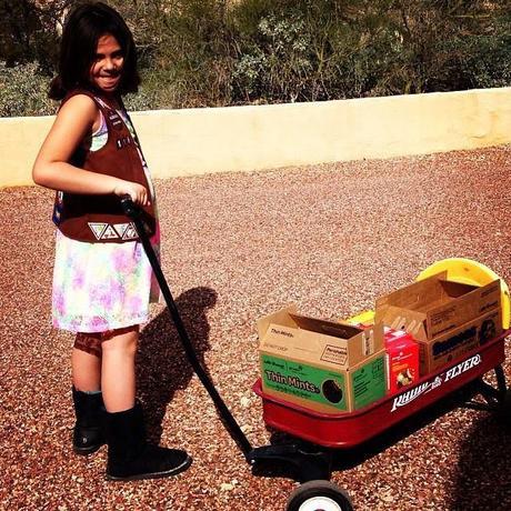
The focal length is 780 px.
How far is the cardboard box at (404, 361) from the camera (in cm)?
294.7
